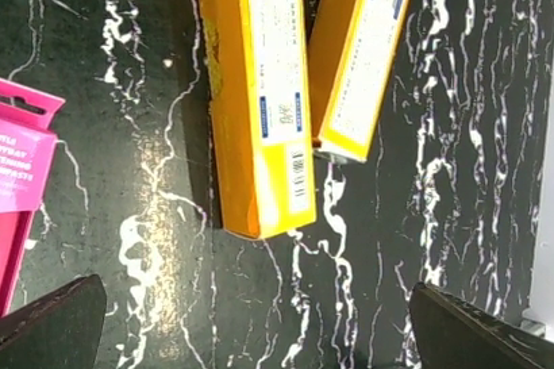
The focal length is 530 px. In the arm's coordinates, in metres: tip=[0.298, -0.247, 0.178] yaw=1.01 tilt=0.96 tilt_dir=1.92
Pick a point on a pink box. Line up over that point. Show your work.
Pink box: at (2, 146)
Spot straight below the gripper: (48, 222)
Gap right in the picture ≈ -0.029 m
Gap up in the picture ≈ 0.039 m
Picture right, in the arm's axes = (cos(yaw), sin(yaw)) = (cos(1.01), sin(1.01)) = (0.532, 0.847)
Picture up, in the arm's axes = (-sin(yaw), cos(yaw)) = (-0.847, 0.532)
Move = gap right × picture right + gap up × picture up = -0.029 × (0.532, 0.847) + 0.039 × (-0.847, 0.532) = (-0.048, -0.004) m
Goal = tip + move = (0.298, -0.247) + (-0.048, -0.004) = (0.250, -0.251) m
Distance to move = √((-0.048)² + (-0.004)²) = 0.048 m
Lined up to begin with (within 0.02 m)? 0.048 ≥ 0.02, so no
